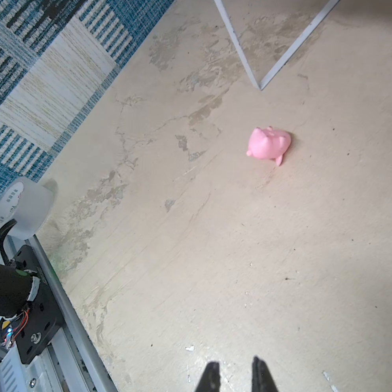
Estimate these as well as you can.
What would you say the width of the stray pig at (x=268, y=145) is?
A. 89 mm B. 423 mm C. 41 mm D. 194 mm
C.

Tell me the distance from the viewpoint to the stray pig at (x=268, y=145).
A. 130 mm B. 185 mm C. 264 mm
C.

